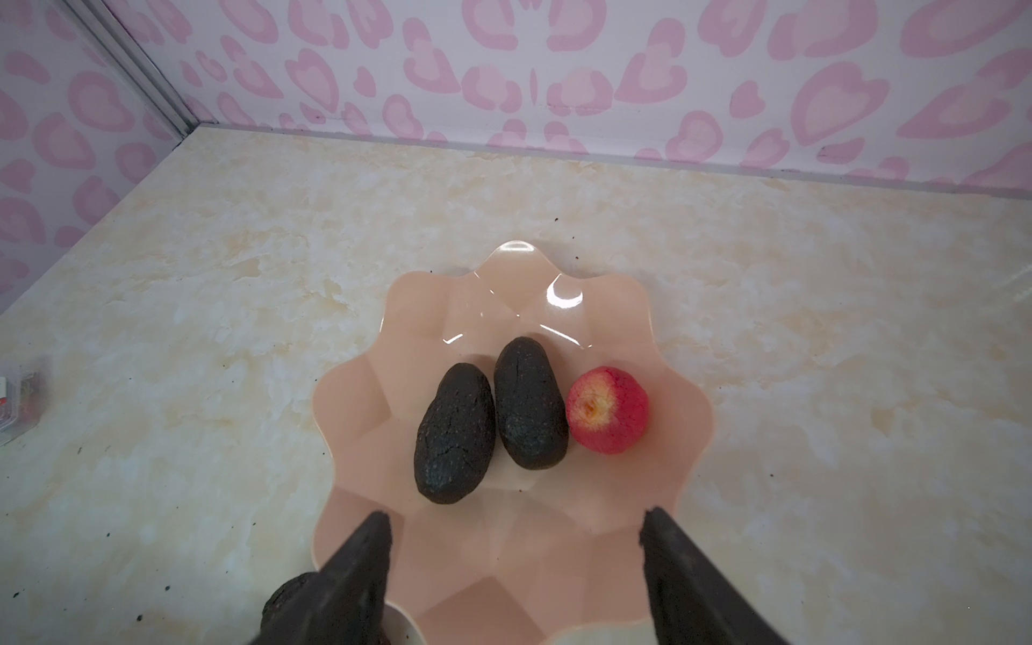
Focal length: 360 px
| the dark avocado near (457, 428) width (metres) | 0.051 |
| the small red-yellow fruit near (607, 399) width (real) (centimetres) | 5.0 |
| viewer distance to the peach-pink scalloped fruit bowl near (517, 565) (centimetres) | 22.0 |
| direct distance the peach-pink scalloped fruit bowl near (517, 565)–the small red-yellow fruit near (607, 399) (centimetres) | 10.9 |
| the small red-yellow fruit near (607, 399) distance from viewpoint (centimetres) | 21.8 |
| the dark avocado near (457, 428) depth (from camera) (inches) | 9.2 |
